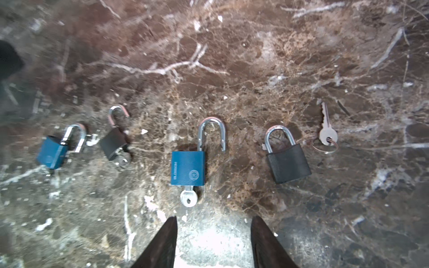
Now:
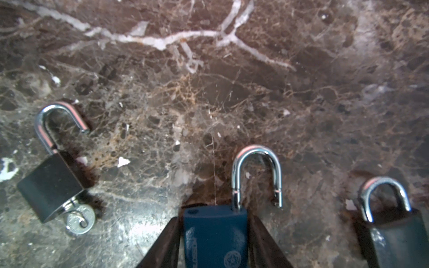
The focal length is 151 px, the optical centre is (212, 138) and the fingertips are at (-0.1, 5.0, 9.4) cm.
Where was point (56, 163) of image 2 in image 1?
[115, 131]
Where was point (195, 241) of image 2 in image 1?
[175, 163]
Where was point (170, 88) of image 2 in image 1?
[167, 92]
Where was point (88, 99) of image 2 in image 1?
[130, 102]
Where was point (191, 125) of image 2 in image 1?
[176, 110]
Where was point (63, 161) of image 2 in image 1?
[118, 130]
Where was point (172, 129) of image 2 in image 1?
[167, 112]
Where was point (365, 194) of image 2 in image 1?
[266, 136]
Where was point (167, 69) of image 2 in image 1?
[166, 83]
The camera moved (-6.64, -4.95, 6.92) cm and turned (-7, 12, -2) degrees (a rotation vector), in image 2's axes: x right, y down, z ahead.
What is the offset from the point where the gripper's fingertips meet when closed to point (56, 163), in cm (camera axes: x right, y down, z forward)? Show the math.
Same point in image 1: (115, 131)
Lens distortion: small
Without the rotation = (115, 131) rotated by (7, -12, 2) degrees = (61, 104)
Parallax in y = 104 - 163 = -59 px
Pixels from centre = 104 - 138 = -34 px
Depth = (focal length × move down - pixels from centre × move ahead) / parallax = (151 × (-4.95) - (-34) × 6.92) / (-59) = (-747.45 - (-235.28)) / (-59) = -512.17 / (-59) = 8.7 cm
Right of the camera = (x - centre x) × depth / focal length = (56 - 212) × 8.7 / 151 = -9.0 cm
Down from the camera = (y - centre y) × depth / focal length = (163 - 138) × 8.7 / 151 = 1.4 cm
Offset = (right, down, depth) - fingertips = (-9.0, 1.4, 8.7) - (-0.1, 5.0, 9.4) = (-8.9, -3.6, -0.7) cm
Between the fingers? no
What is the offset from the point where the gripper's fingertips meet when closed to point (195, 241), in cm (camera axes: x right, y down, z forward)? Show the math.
Same point in image 1: (175, 163)
Lens distortion: small
Without the rotation = (175, 163) rotated by (7, -12, 2) degrees = (139, 144)
Parallax in y = 144 - 241 = -97 px
Pixels from centre = 144 - 138 = 6 px
Depth = (focal length × move down - pixels from centre × move ahead) / parallax = (151 × (-4.95) - 6 × 6.92) / (-97) = (-747.45 - 41.52) / (-97) = -788.97 / (-97) = 8.1 cm
Right of the camera ≈ -0.9 cm
Down from the camera ≈ 5.2 cm
Offset = (right, down, depth) - fingertips = (-0.9, 5.2, 8.1) - (-0.1, 5.0, 9.4) = (-0.8, 0.2, -1.3) cm
Between the fingers? yes
